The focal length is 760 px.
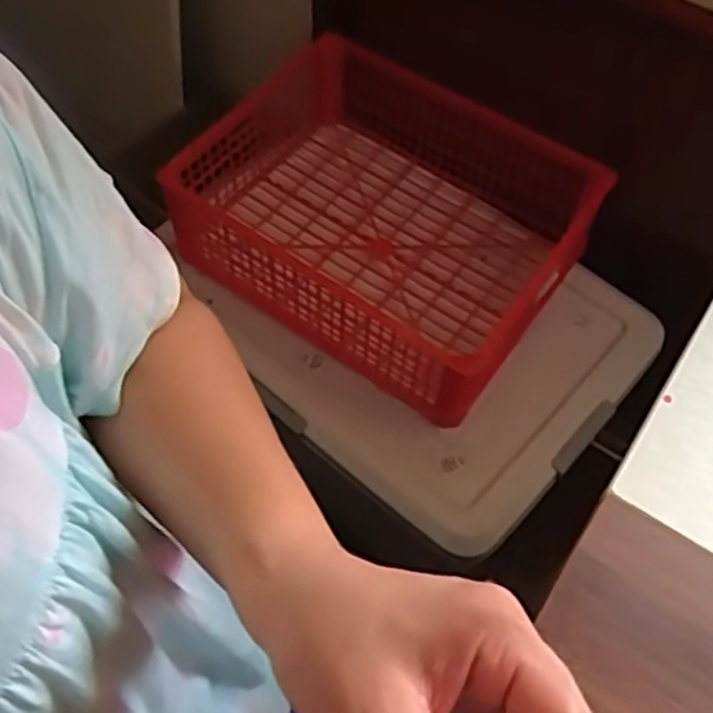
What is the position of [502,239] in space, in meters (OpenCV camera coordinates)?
(0.199, -0.160, 1.043)

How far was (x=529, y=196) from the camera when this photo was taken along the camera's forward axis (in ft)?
3.337

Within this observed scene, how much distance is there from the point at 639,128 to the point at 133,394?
0.740m

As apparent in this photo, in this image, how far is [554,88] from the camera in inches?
35.37

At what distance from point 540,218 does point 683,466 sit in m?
0.656

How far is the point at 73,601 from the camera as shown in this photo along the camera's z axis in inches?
10.62

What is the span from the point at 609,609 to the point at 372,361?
0.578 metres

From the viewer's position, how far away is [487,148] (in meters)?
1.001

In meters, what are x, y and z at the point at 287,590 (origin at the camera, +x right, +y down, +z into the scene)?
(-0.023, 0.079, 0.257)

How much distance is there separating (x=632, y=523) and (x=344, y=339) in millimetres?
562

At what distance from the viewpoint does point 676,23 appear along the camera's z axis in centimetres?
75.4

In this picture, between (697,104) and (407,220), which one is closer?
(697,104)

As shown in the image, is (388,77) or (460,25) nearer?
(460,25)

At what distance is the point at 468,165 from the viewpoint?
1.042 meters

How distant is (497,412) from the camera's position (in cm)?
93.3

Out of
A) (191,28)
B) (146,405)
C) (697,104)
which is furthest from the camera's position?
(191,28)

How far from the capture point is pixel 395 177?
108.8cm

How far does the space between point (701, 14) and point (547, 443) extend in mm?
471

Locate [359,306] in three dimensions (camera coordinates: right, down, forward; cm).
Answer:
(0.4, -5.6, 85.2)

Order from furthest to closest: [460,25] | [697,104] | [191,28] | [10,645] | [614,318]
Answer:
1. [191,28]
2. [614,318]
3. [460,25]
4. [697,104]
5. [10,645]

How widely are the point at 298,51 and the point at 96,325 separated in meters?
0.843

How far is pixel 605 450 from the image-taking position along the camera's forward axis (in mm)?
887

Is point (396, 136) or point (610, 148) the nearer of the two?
point (610, 148)
